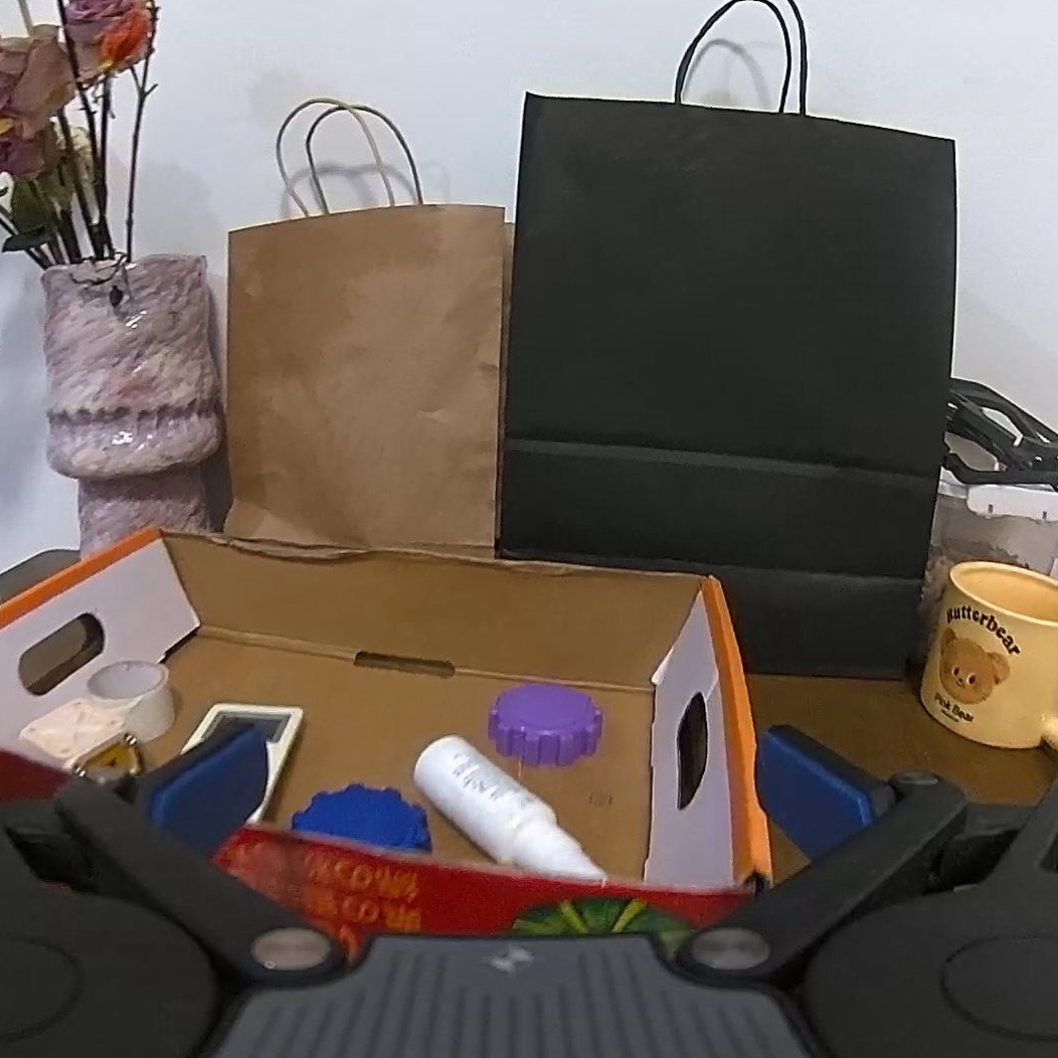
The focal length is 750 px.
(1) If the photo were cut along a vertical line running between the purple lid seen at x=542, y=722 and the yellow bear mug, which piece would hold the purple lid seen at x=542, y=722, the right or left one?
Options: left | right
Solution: left
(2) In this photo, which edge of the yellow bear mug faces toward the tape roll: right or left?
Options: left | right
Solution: left
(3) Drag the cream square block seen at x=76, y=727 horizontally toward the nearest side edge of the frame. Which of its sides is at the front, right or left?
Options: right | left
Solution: left
